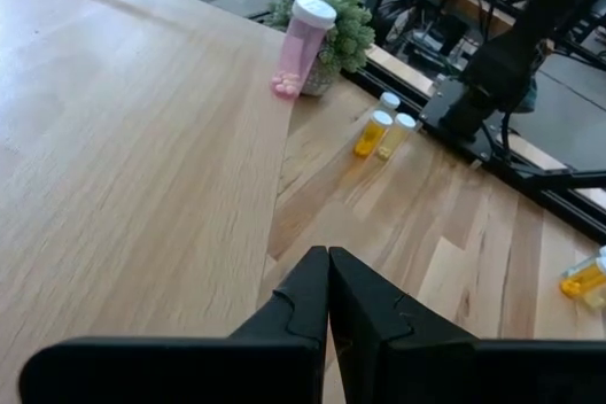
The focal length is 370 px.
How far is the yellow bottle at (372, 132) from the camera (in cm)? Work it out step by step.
Actual size: about 6.6 cm
Endpoints: (360, 157), (384, 112)
Apparent size = sqrt((384 - 360)^2 + (157 - 112)^2) = 51 px
Distance = focal length * actual size / apparent size = 370 * 6.6 / 51 = 47.9 cm
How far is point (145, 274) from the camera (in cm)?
15.3
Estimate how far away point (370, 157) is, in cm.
50.1
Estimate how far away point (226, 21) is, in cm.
29.9
